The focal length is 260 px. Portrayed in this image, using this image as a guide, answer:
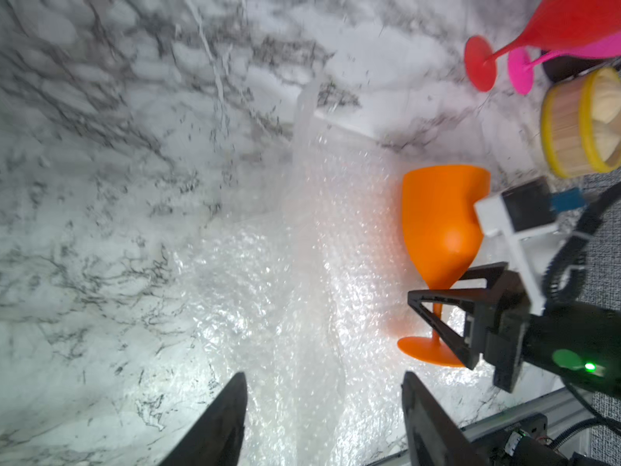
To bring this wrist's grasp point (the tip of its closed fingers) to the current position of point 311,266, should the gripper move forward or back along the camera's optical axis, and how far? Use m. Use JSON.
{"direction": "forward", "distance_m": 0.167}

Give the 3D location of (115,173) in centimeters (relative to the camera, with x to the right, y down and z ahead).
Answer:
(-14.4, -4.1, 19.7)

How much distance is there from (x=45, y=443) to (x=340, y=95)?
0.358 m

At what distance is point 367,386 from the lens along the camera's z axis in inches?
11.37

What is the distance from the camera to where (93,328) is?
0.630ft

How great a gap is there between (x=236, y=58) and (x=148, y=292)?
0.198 meters

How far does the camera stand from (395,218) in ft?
1.001

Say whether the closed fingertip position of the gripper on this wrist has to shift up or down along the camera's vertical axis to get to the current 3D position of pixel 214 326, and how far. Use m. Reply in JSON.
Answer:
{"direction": "down", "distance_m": 0.024}

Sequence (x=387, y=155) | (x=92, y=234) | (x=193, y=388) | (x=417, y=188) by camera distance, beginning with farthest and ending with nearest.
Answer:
(x=387, y=155)
(x=417, y=188)
(x=193, y=388)
(x=92, y=234)

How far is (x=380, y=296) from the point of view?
11.65 inches

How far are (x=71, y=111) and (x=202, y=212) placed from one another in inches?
4.09

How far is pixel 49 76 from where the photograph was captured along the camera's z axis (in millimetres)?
183

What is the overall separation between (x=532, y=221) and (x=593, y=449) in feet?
2.202

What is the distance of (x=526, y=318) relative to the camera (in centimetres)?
17.6

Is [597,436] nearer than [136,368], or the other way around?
[136,368]

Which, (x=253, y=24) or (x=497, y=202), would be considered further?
(x=253, y=24)

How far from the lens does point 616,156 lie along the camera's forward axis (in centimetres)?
42.3

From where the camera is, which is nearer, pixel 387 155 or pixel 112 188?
pixel 112 188

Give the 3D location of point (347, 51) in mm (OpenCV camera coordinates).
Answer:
(40, -180, 278)

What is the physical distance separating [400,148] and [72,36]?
30.0 cm

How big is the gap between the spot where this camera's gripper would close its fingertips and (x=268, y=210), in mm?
171

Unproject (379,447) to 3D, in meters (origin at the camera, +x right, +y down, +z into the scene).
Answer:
(0.082, 0.234, 0.297)

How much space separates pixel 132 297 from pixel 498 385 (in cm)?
28.9

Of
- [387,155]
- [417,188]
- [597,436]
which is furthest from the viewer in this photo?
[597,436]

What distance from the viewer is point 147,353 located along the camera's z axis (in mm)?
206

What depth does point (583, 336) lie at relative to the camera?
0.166 metres

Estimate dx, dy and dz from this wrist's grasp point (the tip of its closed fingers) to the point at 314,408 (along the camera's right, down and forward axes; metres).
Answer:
(0.001, 0.115, 0.168)
